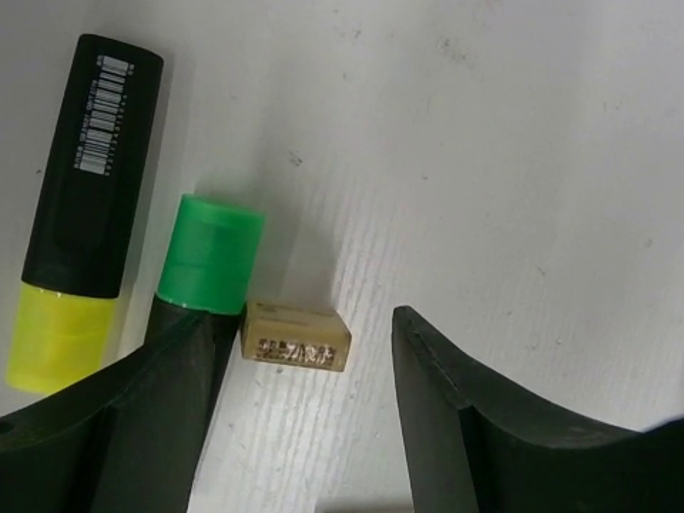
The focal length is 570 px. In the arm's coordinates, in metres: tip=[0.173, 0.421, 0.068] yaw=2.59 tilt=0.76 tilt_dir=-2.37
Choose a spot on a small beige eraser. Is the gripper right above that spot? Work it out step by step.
Small beige eraser: at (282, 335)
Spot straight below the gripper: (279, 288)
Error right in the picture ≈ -0.002 m
Error up in the picture ≈ -0.010 m
Picture right, in the arm's axes = (cos(yaw), sin(yaw)) = (cos(2.59), sin(2.59)) = (-0.852, 0.524)
Picture up, in the arm's axes = (-sin(yaw), cos(yaw)) = (-0.524, -0.852)
Move = error right × picture right + error up × picture up = -0.002 × (-0.852, 0.524) + (-0.010) × (-0.524, -0.852) = (0.007, 0.007) m
Target = tip + move = (0.173, 0.421) + (0.007, 0.007) = (0.180, 0.428) m
Length of the move = √(0.007² + 0.007²) = 0.010 m
Lined up (within 0.02 m)? 0.010 < 0.02, so yes
